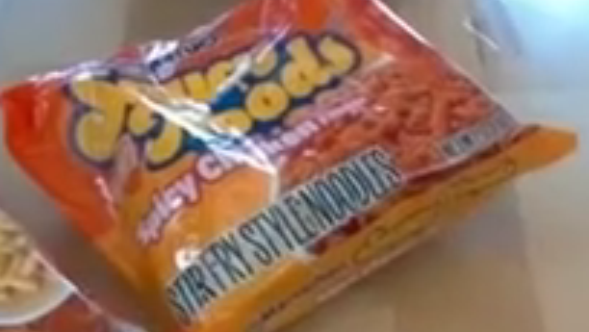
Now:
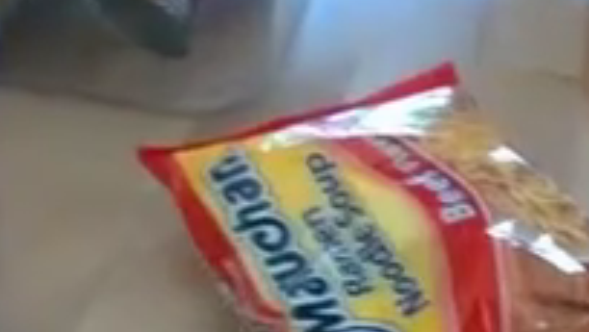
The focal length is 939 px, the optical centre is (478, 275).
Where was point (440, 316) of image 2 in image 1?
out of view
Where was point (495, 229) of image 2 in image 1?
out of view
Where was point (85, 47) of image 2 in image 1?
out of view
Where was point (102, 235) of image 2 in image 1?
out of view
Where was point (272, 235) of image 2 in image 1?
out of view
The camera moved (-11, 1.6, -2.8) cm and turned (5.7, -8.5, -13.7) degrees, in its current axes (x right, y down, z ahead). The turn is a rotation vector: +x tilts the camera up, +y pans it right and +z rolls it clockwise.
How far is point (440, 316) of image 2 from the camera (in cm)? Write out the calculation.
Same point in image 1: out of view, so can't triangulate
Depth ≈ 25.3 cm
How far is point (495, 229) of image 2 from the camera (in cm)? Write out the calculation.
Same point in image 1: out of view, so can't triangulate
Depth ≈ 27.1 cm
